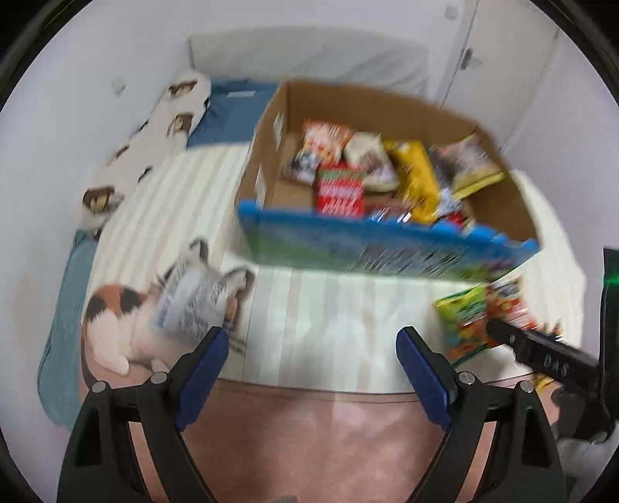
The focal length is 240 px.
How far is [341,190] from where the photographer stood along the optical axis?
0.276 meters

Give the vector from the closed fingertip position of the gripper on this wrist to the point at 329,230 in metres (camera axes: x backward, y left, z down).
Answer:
(-0.052, -0.015, -0.059)

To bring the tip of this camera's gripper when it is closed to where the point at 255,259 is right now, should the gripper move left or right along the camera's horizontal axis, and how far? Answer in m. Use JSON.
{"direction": "left", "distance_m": 0.057}

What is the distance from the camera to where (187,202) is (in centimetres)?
28.3

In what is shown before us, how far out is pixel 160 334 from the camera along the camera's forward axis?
20.7cm

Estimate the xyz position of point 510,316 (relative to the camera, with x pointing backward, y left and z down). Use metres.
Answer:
(-0.198, -0.233, 0.064)

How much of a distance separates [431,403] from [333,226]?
0.138 m

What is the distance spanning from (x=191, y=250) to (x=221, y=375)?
142mm

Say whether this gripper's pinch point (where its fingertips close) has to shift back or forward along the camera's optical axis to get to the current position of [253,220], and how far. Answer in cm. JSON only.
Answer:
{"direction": "forward", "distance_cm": 4.7}

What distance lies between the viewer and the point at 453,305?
0.240 meters

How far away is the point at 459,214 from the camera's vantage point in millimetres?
283

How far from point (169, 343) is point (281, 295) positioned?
5.25 inches

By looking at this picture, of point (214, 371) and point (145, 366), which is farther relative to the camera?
point (145, 366)

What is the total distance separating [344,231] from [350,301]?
3.82 inches

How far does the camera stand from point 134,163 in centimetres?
64.5

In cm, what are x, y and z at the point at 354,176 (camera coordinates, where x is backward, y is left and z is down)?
(-28.4, -5.7, -10.8)

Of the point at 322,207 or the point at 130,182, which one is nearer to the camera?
the point at 322,207

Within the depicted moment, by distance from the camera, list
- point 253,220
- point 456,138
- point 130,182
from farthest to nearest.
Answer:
point 130,182, point 456,138, point 253,220

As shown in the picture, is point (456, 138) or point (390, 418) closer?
point (390, 418)

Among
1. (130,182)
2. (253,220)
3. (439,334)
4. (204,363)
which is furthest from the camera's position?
(130,182)

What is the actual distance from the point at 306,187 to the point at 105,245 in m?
0.317

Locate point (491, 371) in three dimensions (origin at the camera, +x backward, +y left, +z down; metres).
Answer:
(-0.208, -0.228, 0.137)

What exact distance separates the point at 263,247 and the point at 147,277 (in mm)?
156

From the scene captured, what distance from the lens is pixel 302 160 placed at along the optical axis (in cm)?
29.4

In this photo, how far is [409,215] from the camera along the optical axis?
27.7cm

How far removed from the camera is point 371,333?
0.237 metres

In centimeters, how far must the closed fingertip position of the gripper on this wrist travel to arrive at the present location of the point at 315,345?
11.3
